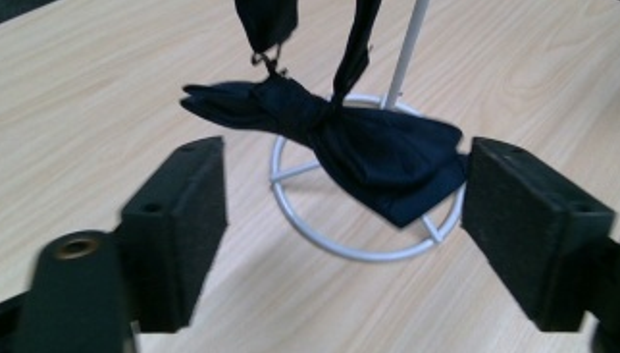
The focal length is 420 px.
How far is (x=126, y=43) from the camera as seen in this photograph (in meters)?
0.352

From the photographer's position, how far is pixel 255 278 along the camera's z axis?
25.3 cm

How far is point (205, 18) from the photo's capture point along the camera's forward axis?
377mm

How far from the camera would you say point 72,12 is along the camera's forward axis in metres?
0.367

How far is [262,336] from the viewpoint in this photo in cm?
23.6

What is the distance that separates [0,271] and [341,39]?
0.301 m

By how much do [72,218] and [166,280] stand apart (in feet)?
0.748

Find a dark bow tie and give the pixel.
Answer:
(364, 147)

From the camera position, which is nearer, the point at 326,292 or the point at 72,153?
the point at 326,292

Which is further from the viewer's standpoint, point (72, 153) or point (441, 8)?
point (441, 8)

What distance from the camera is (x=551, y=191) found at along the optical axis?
7.8 cm

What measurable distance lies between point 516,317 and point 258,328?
0.155 meters

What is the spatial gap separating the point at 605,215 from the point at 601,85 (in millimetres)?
376

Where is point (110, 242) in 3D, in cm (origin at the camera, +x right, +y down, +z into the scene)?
(-3.4, 1.1, 7.2)

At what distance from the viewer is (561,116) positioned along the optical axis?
1.127 ft

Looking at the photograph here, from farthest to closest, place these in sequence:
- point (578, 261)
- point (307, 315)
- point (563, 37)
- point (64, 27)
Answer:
point (563, 37), point (64, 27), point (307, 315), point (578, 261)

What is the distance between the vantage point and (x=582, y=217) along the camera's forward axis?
7.1 cm

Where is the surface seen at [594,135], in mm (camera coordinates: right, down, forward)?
(234, -33, 335)
